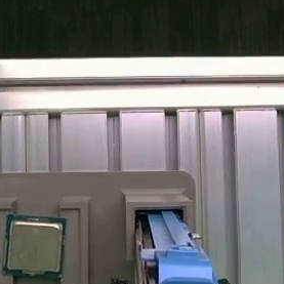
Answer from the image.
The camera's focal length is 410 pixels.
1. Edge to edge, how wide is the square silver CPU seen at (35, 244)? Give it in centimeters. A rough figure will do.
4 centimeters wide.
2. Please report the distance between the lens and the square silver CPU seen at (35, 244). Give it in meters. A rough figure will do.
0.25 meters, roughly.
